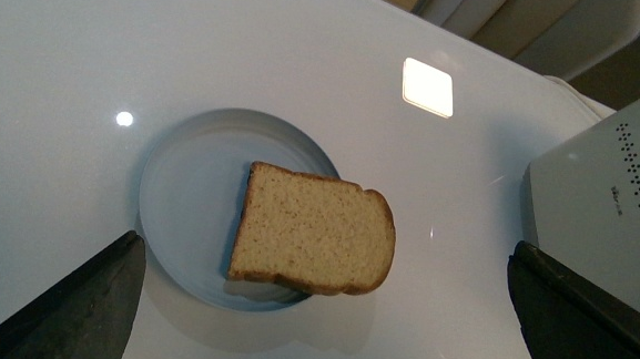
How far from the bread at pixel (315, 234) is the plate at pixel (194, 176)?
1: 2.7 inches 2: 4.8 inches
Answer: 2
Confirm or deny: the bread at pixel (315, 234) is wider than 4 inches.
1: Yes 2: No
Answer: 1
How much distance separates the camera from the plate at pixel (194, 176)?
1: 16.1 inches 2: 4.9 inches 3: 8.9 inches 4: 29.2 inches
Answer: 1
